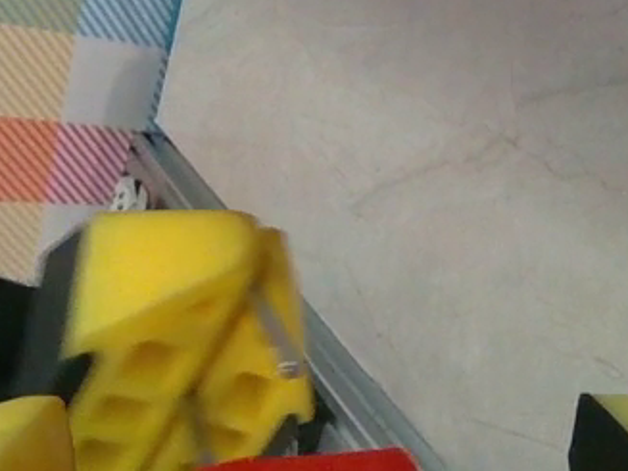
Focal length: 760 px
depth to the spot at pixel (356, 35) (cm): 43.2
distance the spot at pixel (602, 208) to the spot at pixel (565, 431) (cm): 8.9
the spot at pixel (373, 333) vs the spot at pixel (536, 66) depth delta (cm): 9.6
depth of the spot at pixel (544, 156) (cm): 31.6
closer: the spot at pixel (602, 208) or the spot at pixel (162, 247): spot at pixel (162, 247)
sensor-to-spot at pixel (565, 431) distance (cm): 30.8
